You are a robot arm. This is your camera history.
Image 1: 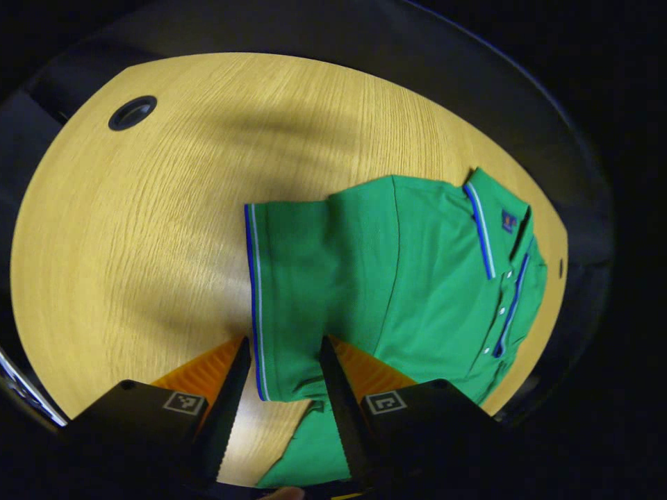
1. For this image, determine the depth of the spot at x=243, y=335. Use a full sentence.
The image puts the spot at x=243, y=335 at a depth of 12.1cm.
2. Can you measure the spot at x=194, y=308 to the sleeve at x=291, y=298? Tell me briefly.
Straight-line distance, the spot at x=194, y=308 to the sleeve at x=291, y=298: 6.3cm.
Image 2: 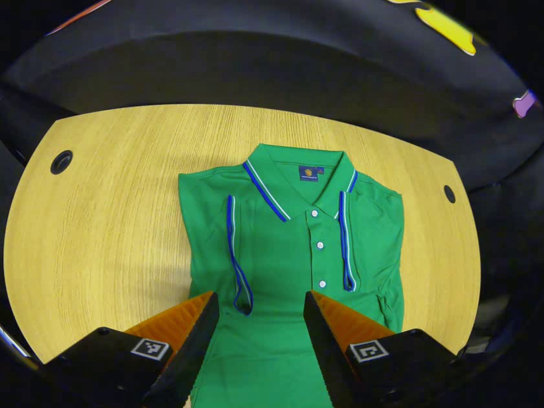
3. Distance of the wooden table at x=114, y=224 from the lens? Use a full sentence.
Seen from the camera, the wooden table at x=114, y=224 lies at a depth of 20.9cm.
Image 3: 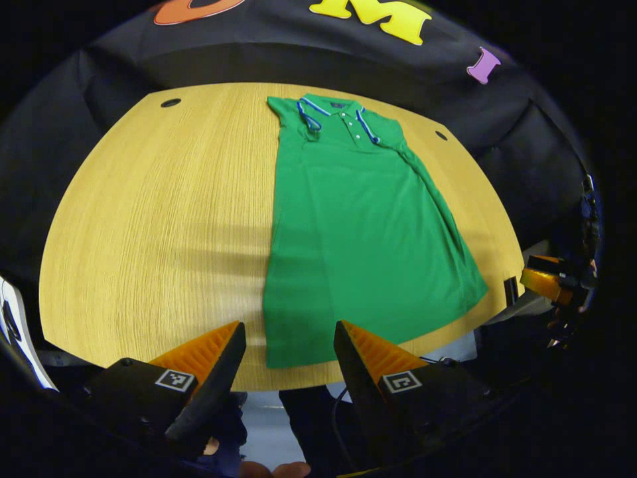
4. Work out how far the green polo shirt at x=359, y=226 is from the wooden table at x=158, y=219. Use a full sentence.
Taking depth into account, the green polo shirt at x=359, y=226 and the wooden table at x=158, y=219 are 25.8cm apart.
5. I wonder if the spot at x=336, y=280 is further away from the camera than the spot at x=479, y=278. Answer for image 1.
No
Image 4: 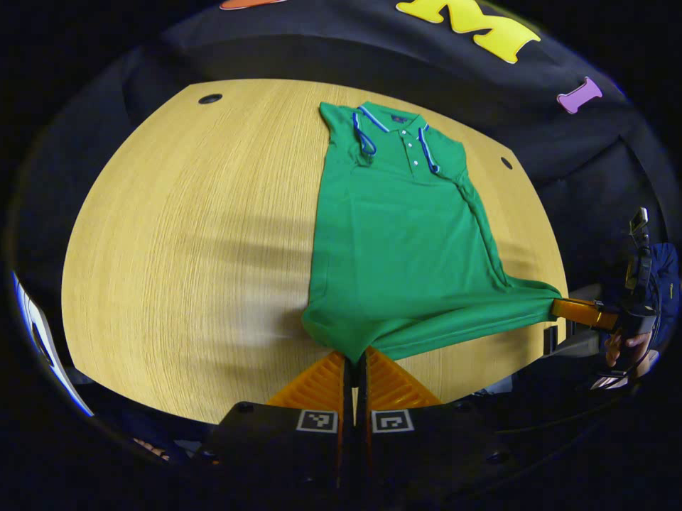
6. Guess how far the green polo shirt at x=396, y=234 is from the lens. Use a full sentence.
From the viewpoint of this photo, the green polo shirt at x=396, y=234 is 28.5cm away.
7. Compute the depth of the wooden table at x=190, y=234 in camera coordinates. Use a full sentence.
The wooden table at x=190, y=234 lies at roughly 22.3cm from the camera.
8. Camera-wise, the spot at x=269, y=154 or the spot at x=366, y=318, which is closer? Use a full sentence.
From the camera's viewpoint, the closer of the spot at x=269, y=154 and the spot at x=366, y=318 is the spot at x=366, y=318.
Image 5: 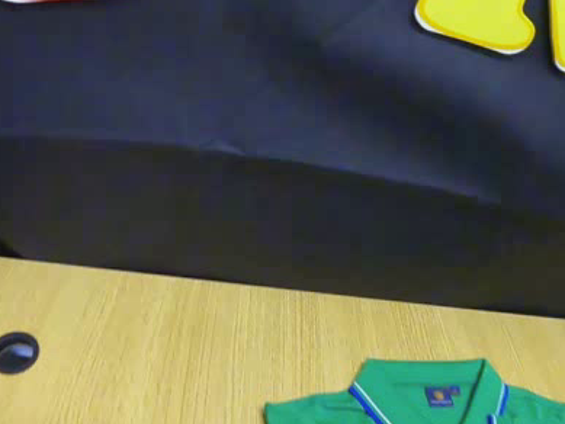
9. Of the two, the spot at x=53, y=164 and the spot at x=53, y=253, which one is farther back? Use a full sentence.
Of the two, the spot at x=53, y=164 and the spot at x=53, y=253, the farther is the spot at x=53, y=253.
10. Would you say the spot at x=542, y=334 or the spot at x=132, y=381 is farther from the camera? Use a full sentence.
Out of the spot at x=542, y=334 and the spot at x=132, y=381, the one further from the camera is the spot at x=542, y=334.
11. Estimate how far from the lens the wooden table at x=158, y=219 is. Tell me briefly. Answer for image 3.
The wooden table at x=158, y=219 is at a depth of 20.6cm.
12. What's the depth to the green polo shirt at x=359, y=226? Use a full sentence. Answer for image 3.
The range from the camera to the green polo shirt at x=359, y=226 is 27.1cm.
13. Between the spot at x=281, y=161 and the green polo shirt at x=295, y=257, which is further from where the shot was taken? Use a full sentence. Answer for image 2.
Of the green polo shirt at x=295, y=257 and the spot at x=281, y=161, the more remote from the camera is the spot at x=281, y=161.
